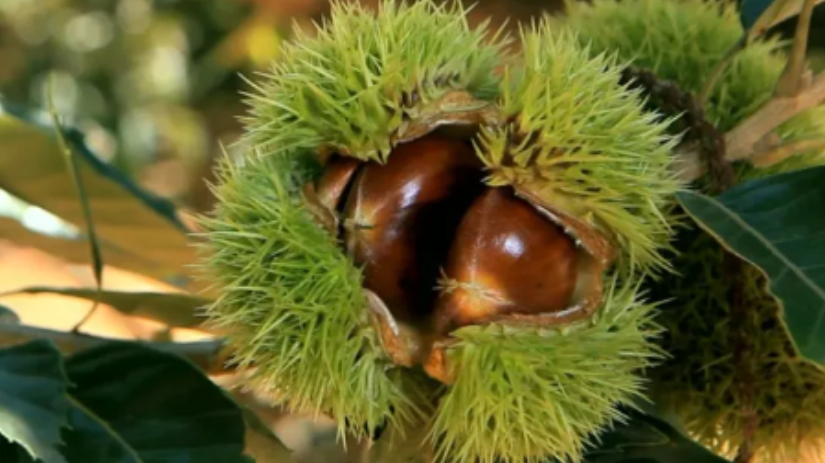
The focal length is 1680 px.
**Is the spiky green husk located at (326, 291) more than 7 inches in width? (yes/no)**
No.

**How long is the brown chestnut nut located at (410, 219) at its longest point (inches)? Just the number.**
1.1

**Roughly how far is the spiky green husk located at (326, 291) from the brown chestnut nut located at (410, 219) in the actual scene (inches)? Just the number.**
0.7

